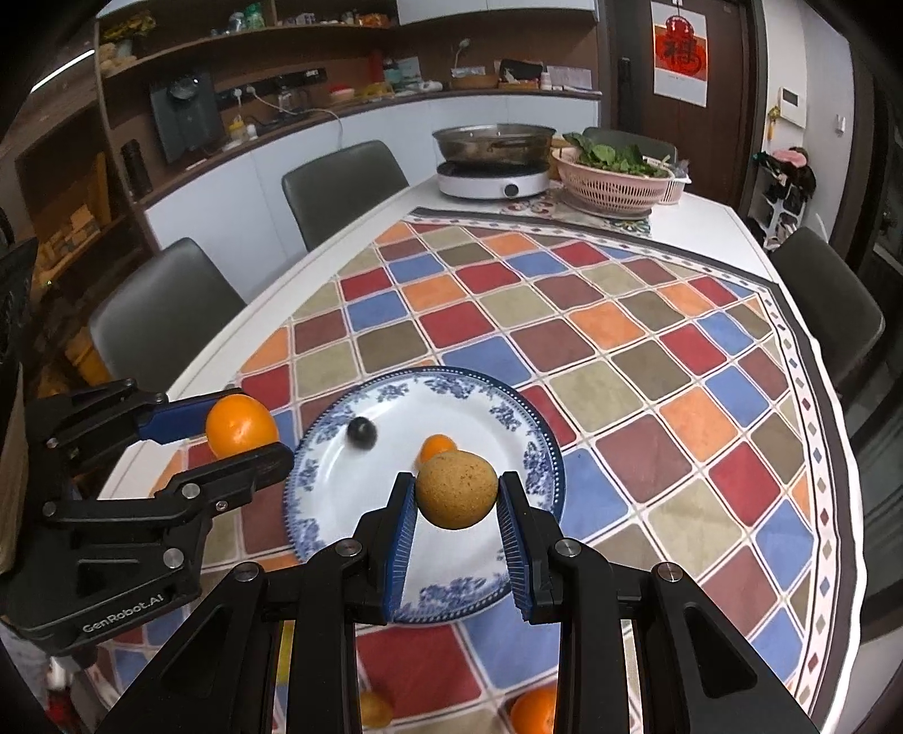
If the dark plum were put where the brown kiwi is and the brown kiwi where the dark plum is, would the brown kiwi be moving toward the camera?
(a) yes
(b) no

b

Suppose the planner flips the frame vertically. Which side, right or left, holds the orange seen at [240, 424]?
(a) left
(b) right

a

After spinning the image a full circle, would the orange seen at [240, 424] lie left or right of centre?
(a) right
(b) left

b

